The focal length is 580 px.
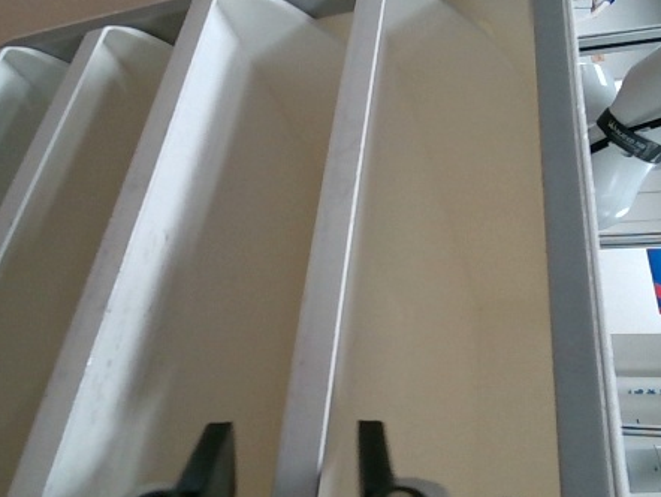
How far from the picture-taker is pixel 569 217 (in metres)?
0.147

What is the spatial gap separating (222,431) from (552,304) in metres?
0.091

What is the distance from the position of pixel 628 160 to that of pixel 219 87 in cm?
66.5

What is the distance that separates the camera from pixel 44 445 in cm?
15.2

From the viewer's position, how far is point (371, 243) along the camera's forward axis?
190mm

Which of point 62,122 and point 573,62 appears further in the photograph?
point 62,122

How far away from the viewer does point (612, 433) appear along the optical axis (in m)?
0.121

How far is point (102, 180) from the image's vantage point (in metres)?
0.257

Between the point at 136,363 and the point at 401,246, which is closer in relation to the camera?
the point at 136,363

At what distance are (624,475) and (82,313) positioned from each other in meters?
0.144

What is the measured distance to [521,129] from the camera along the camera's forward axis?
0.269m

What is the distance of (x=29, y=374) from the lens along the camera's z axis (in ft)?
0.719

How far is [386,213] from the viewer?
212 mm

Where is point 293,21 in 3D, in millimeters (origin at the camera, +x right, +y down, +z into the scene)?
(-16, -98, 249)

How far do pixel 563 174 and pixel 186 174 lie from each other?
0.126 meters

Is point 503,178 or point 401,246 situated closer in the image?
point 401,246

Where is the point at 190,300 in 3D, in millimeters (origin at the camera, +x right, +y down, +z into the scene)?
(-49, 18, 204)

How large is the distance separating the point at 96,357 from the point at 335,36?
16.8 centimetres

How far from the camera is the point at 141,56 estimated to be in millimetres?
271

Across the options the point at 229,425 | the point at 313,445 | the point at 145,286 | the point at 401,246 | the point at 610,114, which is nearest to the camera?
the point at 313,445

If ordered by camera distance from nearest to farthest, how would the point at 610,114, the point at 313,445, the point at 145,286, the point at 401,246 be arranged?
the point at 313,445, the point at 145,286, the point at 401,246, the point at 610,114

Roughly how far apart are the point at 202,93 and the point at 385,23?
75mm

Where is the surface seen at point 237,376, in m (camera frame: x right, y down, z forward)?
(-0.036, 0.049, 0.223)
